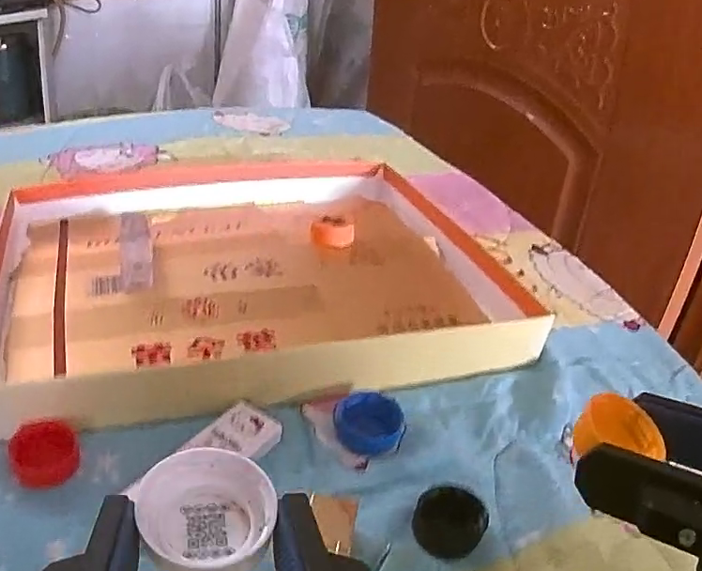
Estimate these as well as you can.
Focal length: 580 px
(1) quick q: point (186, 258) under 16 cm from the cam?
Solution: no
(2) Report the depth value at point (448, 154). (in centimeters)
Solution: 103.3 cm
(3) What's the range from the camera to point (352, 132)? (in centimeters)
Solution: 68.1 cm
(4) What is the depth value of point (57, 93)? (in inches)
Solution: 71.5 in
